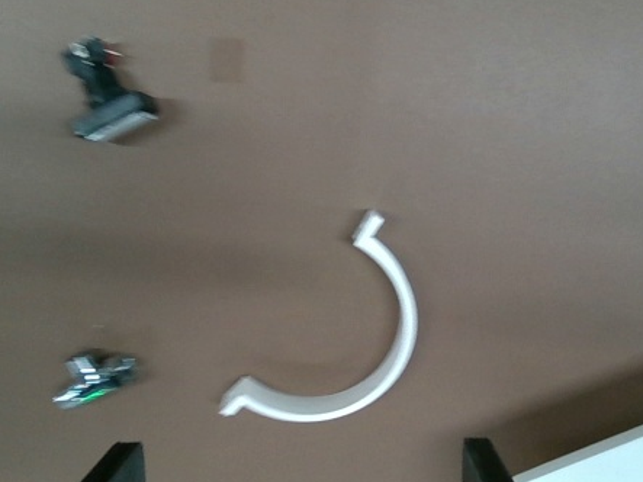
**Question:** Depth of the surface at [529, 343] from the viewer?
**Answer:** 45.0 cm

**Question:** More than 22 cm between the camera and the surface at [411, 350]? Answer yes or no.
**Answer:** Yes

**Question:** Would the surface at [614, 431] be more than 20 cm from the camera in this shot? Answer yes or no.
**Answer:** Yes

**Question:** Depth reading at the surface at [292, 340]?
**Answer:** 44.7 cm

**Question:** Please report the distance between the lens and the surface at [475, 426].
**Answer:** 46.8 cm

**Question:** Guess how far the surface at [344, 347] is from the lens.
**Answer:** 44.8 cm

